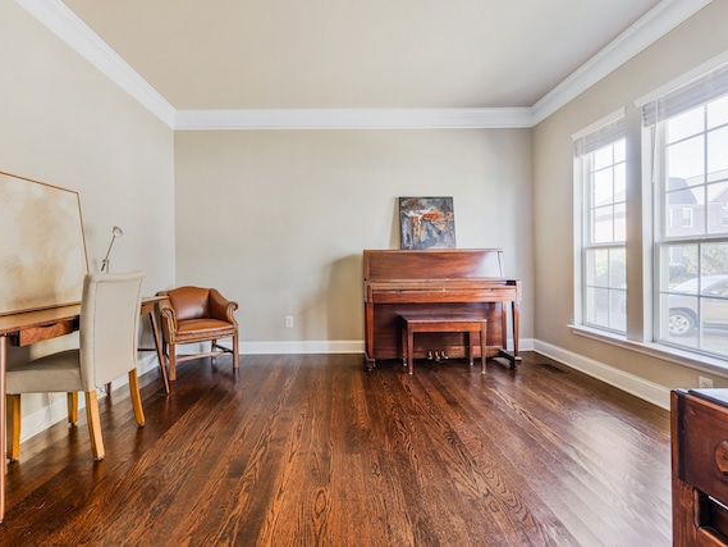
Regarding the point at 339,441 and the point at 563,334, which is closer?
the point at 339,441

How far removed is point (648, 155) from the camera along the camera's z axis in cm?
262

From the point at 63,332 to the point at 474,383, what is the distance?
9.14 ft

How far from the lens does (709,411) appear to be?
704 millimetres

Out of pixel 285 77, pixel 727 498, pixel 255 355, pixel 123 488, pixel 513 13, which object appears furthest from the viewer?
pixel 255 355

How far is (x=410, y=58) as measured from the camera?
9.45 ft

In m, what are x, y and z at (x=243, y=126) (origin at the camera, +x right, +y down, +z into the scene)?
(-1.30, -1.58, 3.81)

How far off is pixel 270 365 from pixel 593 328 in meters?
2.96

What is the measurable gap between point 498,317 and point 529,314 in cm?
48

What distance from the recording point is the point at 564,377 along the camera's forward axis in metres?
3.12

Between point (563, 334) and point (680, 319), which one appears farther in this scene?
point (563, 334)

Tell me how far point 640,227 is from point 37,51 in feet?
13.6

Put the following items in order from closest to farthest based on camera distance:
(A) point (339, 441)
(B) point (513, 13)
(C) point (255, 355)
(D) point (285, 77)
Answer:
(A) point (339, 441) → (B) point (513, 13) → (D) point (285, 77) → (C) point (255, 355)

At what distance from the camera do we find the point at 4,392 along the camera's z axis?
4.56 ft

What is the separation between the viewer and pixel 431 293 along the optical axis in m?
3.30

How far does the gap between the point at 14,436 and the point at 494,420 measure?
2.66 m

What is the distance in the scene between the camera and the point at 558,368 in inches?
133

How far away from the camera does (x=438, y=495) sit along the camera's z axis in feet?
5.03

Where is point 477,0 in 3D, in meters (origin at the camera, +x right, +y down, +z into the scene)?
(0.71, -1.72, 2.28)

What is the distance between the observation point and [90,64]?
2567 mm

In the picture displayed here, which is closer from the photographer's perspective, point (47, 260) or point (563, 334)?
point (47, 260)

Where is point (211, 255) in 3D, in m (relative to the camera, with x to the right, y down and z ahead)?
(-1.66, -0.20, 3.84)

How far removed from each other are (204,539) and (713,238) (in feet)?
10.0
